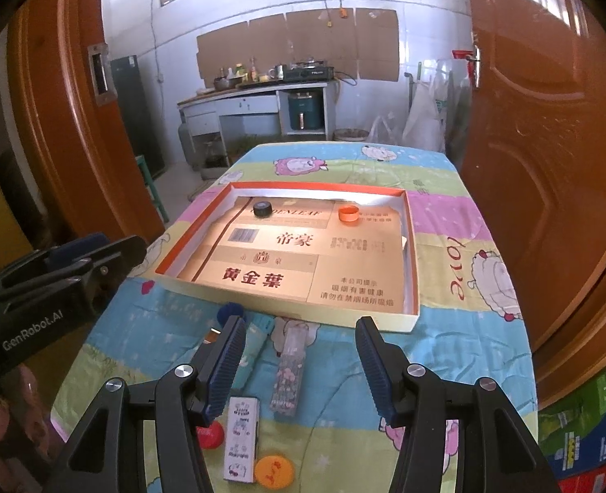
Is it the spot at pixel [205, 350] or the spot at pixel [362, 293] that's closer to the camera? -> The spot at pixel [205, 350]
Guess how far the spot at pixel [219, 304] is from the lens. -> 26.9 centimeters
depth of the spot at pixel [379, 79] -> 164.2 centimeters
Let me know how far beyond the spot at pixel [412, 153] the spot at pixel [257, 119] sits along the viewing direction. -> 135.2 centimeters
